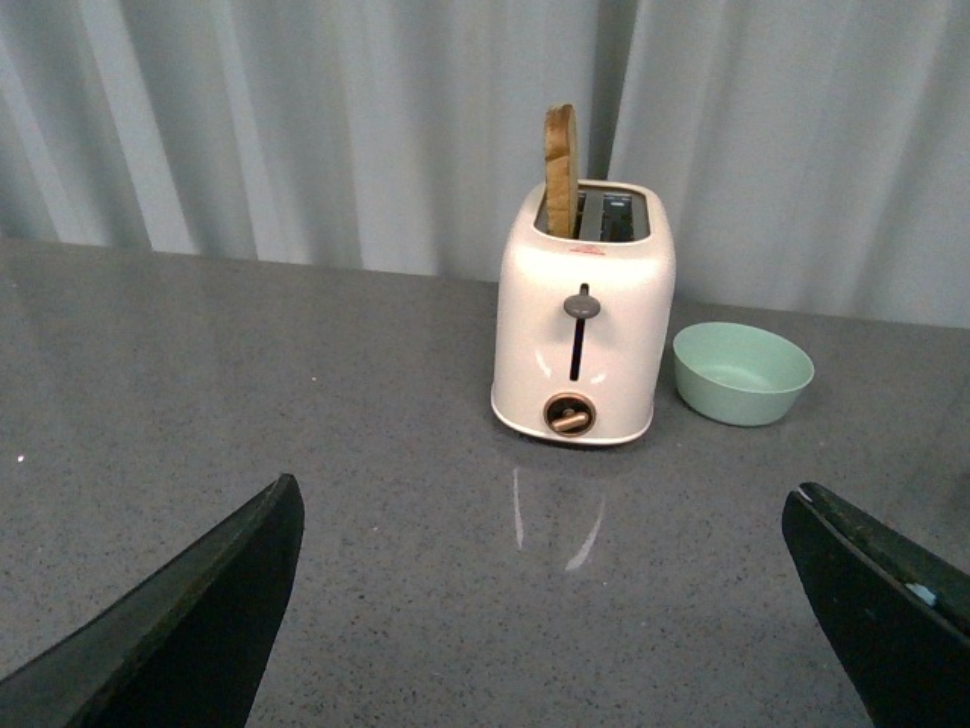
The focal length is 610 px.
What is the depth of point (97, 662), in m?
0.061
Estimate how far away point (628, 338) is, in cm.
42.0
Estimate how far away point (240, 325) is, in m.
0.664
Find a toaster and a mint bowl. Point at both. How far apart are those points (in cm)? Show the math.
Toaster: at (584, 299), depth ≈ 38.9 cm
Mint bowl: at (743, 375), depth ≈ 59.0 cm
Offset in the image plane ≈ 19.6 cm
Depth offset = 59.0 - 38.9 = 20.1 cm
Straight-line distance = √(offset in the image plane² + depth offset²) = √(19.6² + 20.1²) = 28.1 cm
